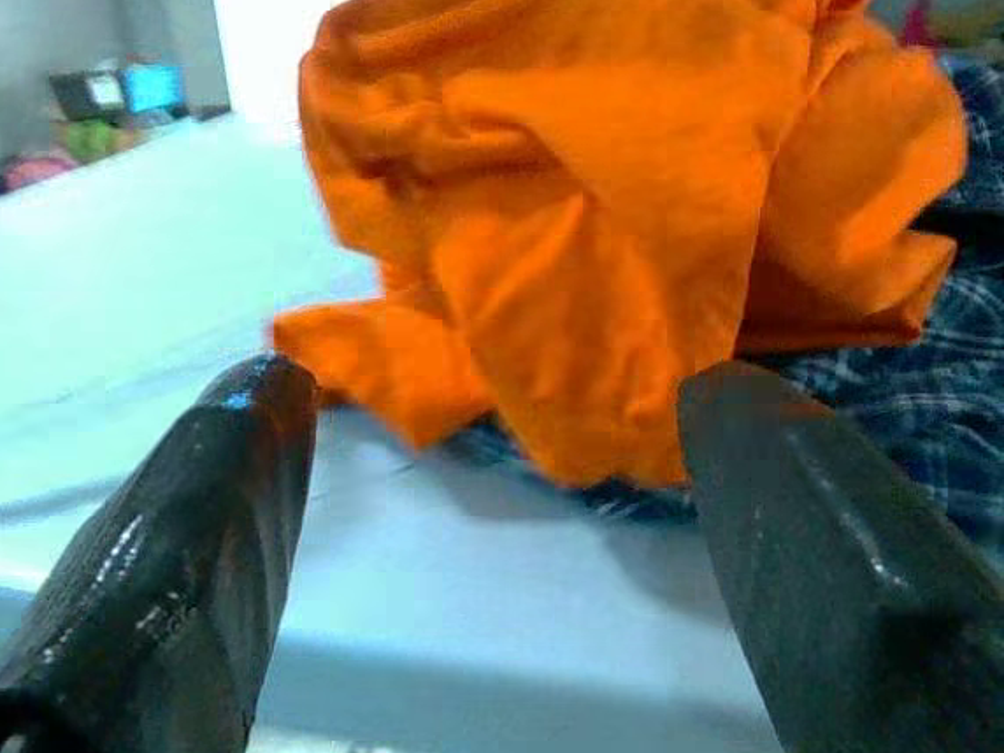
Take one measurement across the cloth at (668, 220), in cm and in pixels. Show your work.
True size ≈ 13.9 cm
Endpoints: (332, 220), (911, 220)
Size in the image = 911 − 332 = 579 px
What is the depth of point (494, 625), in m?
0.157
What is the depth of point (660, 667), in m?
0.144
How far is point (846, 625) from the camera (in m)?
0.061
